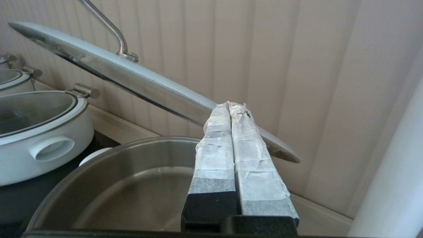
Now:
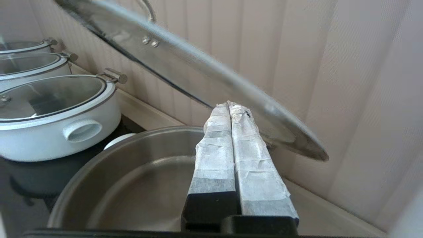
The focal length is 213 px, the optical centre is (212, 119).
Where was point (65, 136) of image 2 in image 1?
[33, 155]
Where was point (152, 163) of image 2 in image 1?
[133, 176]
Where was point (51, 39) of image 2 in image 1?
[8, 55]
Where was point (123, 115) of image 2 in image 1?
[95, 130]
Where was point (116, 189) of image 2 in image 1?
[95, 206]
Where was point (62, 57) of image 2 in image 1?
[24, 73]
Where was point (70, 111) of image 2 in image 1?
[37, 129]
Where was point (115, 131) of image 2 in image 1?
[88, 148]
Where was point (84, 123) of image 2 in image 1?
[54, 141]
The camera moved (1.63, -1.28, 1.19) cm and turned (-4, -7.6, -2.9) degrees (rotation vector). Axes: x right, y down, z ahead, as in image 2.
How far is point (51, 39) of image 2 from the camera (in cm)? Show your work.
In image 1: (8, 55)
Lens distortion: small
Corrected for the turn = (8, 55) rotated by (4, 7.6, 2.9) degrees = (56, 37)
Disparity in x = 56 - 51 = 5 px, too small to triangulate
Estimated depth: about 103.3 cm
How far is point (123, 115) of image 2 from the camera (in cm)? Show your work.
In image 1: (95, 130)
Lens distortion: small
Corrected for the turn = (95, 130) rotated by (4, 7.6, 2.9) degrees = (129, 110)
Disparity in x = 129 - 123 = 6 px, too small to triangulate
Estimated depth: about 66.3 cm
